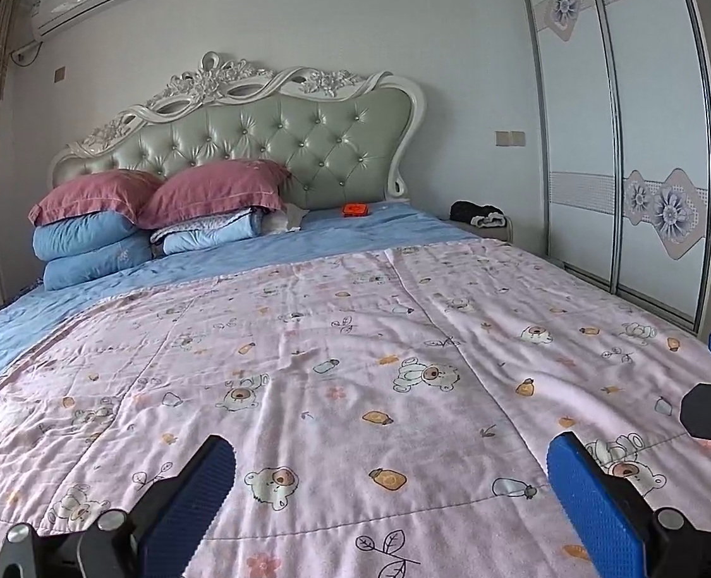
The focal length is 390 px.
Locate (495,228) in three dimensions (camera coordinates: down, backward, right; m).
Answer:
(-0.300, -1.771, 0.662)

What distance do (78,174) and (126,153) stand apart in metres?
0.347

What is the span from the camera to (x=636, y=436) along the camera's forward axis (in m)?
0.199

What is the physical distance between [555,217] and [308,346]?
209.0cm

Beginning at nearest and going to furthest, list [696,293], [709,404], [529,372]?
[709,404] → [529,372] → [696,293]

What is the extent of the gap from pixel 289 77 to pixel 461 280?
5.555ft

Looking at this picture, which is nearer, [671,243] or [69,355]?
[69,355]

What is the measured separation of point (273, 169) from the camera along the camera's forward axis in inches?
65.05

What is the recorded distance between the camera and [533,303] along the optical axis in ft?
1.541

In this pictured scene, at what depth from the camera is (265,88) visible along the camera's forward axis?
177.3cm

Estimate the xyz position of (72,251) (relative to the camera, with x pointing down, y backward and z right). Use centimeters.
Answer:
(-19.6, -134.5, -122.0)

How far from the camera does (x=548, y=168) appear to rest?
202.8 centimetres

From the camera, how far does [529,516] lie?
6.53 inches

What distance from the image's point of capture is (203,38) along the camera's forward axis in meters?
1.693

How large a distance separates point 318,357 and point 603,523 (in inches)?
13.59

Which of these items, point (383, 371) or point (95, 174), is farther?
point (95, 174)

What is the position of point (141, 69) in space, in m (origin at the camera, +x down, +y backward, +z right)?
(-1.252, -1.683, -1.215)

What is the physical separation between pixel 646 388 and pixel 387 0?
2.272m

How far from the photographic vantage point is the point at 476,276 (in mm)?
595

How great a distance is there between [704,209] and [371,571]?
1.604 m

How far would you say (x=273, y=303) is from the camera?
1.909ft

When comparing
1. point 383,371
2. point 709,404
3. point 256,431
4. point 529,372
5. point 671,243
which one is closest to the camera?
point 709,404

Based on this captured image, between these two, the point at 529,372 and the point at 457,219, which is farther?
the point at 457,219
